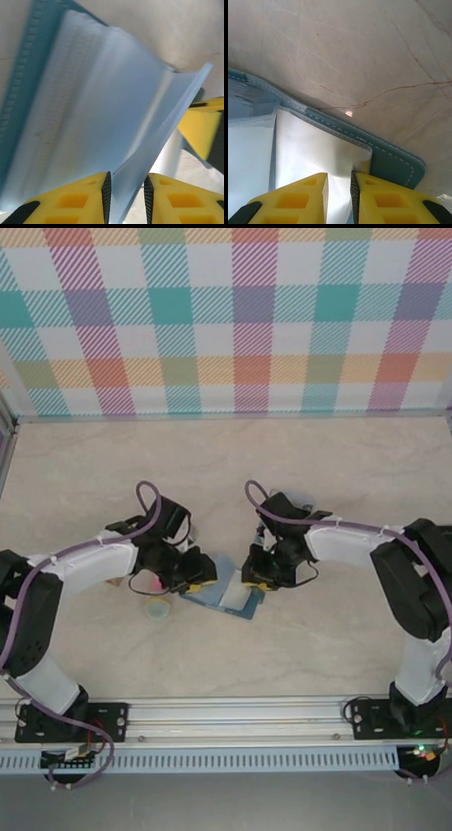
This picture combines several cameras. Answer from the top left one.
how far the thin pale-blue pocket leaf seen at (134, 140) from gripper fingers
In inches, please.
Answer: 2.0
